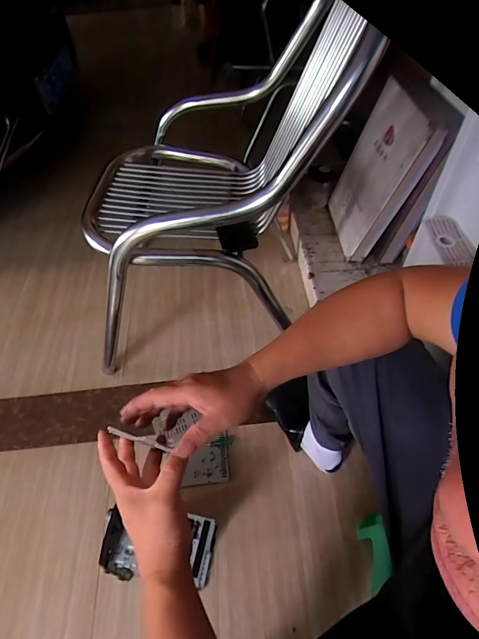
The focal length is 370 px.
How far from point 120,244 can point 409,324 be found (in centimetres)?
53.3

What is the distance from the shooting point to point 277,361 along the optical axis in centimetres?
44.2

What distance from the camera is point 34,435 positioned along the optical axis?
96.9 cm

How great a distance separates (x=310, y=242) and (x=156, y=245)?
677 millimetres

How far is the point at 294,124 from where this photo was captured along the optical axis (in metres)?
0.949

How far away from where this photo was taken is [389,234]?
1.138m

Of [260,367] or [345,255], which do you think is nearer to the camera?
[260,367]

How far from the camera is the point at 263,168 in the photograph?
3.519 ft

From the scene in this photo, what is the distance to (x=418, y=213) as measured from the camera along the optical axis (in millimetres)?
1072

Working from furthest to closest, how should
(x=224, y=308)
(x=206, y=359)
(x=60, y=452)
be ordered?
(x=224, y=308) → (x=206, y=359) → (x=60, y=452)

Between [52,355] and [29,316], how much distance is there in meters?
0.187

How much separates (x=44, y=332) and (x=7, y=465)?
411mm

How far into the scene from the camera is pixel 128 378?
1.063 meters

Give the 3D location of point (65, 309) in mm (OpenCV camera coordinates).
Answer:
(-591, -34, 1259)

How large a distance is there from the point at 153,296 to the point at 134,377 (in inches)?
16.18

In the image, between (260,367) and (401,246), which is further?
(401,246)

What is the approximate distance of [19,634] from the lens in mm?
737

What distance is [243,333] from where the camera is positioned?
1192mm

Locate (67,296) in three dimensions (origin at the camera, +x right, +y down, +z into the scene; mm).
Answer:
(-581, -79, 1252)

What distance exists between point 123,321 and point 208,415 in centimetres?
84.9

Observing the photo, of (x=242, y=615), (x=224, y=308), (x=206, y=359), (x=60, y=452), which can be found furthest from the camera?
(x=224, y=308)

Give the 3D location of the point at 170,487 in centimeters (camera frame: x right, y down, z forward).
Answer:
(-6.6, 16.1, 35.7)
